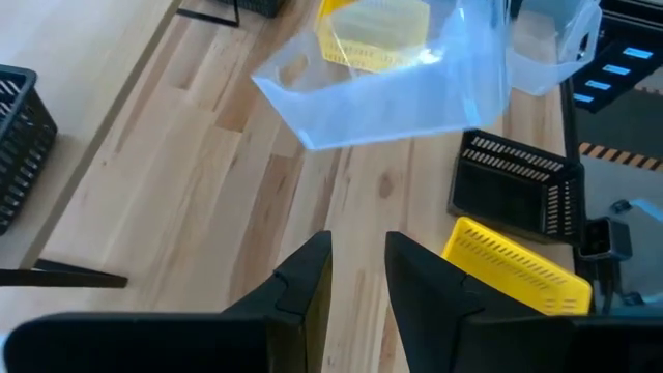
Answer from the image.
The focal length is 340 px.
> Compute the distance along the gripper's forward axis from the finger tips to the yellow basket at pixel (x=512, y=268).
~9.5 inches
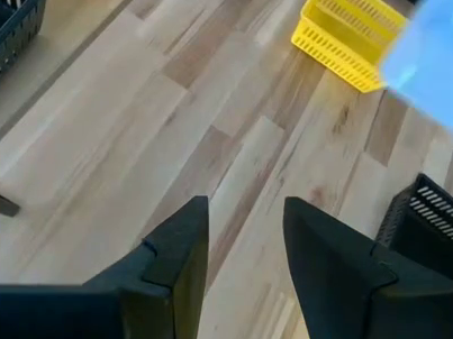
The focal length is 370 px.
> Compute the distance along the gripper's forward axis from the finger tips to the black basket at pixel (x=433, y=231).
~12.0 inches
